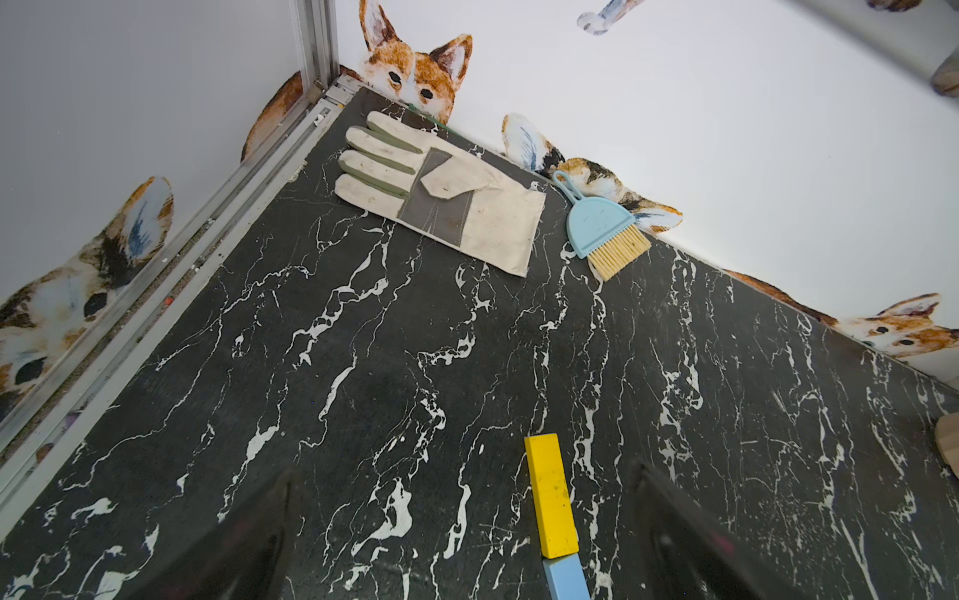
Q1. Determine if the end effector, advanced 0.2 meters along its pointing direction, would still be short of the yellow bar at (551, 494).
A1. No

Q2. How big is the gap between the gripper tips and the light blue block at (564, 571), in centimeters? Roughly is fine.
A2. Around 26 centimeters

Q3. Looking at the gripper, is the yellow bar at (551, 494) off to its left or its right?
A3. Right

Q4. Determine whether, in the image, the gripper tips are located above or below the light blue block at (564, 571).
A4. Above

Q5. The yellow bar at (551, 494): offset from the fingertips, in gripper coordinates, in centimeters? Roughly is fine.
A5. 7 centimeters to the right, 20 centimeters down, 13 centimeters forward

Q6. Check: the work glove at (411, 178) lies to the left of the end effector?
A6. Yes

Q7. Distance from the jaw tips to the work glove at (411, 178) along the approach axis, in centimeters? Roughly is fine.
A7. Around 36 centimeters

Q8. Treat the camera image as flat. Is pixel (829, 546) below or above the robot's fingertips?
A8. Below

